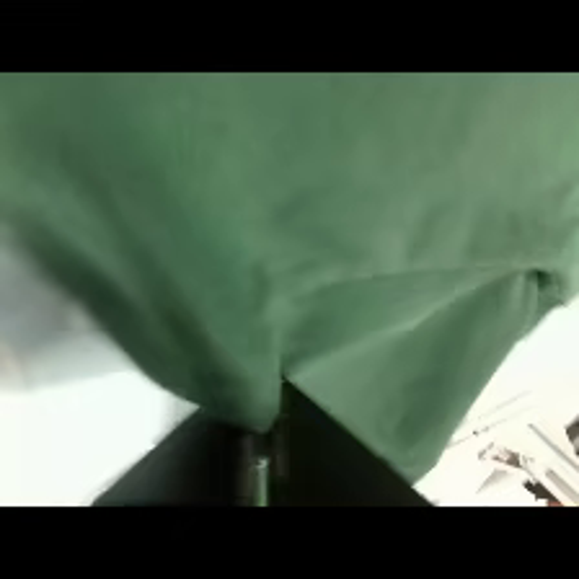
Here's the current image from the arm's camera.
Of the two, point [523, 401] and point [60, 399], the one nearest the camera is point [60, 399].
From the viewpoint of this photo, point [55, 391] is 14.8 cm away.
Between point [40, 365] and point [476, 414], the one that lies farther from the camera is point [476, 414].
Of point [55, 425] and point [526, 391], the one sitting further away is point [526, 391].
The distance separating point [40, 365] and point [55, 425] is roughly 2.4 cm.
